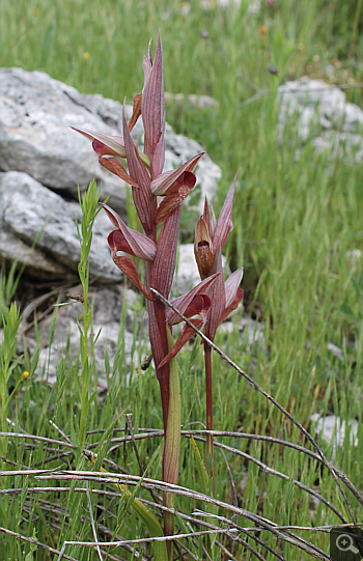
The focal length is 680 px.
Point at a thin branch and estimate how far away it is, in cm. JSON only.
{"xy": [267, 396], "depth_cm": 40.2}
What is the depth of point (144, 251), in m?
0.381
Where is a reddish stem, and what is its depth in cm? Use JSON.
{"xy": [210, 413], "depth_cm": 42.4}
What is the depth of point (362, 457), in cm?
55.2
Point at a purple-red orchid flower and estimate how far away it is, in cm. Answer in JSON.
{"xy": [159, 246], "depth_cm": 38.4}
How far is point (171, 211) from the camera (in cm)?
38.7
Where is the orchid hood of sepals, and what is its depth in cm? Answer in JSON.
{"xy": [154, 110], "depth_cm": 38.3}
